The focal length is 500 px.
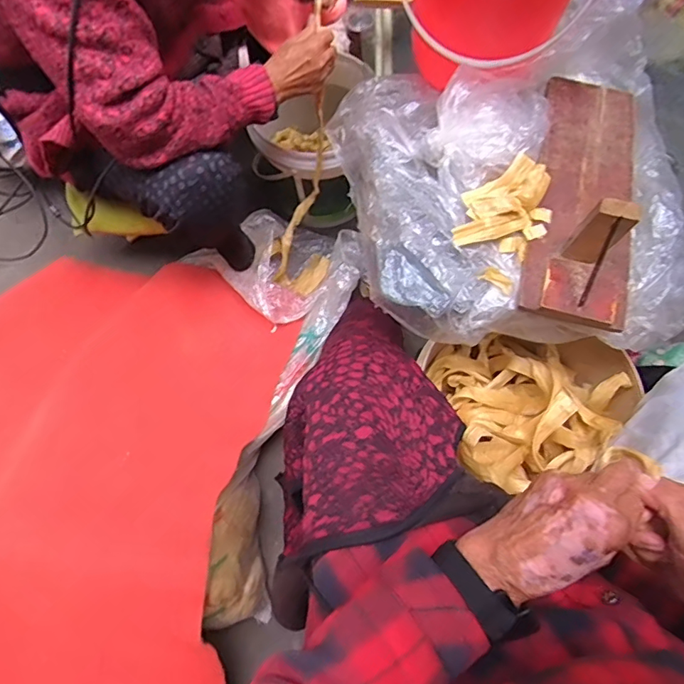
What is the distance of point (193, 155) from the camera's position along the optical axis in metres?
0.682

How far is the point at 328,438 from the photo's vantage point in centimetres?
50.5

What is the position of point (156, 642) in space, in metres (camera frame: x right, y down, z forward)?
(-0.277, 0.450, 0.752)

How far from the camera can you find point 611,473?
350 mm

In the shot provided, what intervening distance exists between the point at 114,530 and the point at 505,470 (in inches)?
22.71

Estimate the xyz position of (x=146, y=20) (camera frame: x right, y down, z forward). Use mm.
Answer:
(-234, -385, 604)

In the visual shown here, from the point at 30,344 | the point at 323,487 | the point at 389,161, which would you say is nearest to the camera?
the point at 323,487

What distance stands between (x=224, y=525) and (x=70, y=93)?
0.623 m

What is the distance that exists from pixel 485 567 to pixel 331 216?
88.1 centimetres

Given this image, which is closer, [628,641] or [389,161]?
[628,641]

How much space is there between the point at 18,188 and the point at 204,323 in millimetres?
408

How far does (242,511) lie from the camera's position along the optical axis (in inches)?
31.74

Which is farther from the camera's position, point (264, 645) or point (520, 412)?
point (264, 645)

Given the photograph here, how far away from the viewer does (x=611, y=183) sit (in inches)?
24.63

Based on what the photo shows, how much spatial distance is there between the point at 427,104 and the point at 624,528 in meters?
0.538

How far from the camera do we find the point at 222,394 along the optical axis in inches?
34.77

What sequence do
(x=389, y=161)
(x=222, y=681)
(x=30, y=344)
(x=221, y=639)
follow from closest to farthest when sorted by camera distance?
(x=389, y=161)
(x=222, y=681)
(x=221, y=639)
(x=30, y=344)

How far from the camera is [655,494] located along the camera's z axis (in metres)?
0.363

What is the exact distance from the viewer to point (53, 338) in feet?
3.351

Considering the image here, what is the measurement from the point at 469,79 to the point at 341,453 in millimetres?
461

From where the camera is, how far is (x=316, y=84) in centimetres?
75.5

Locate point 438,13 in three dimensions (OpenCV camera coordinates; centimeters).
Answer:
(11.9, -40.3, 61.5)

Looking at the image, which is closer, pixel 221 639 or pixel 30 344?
pixel 221 639
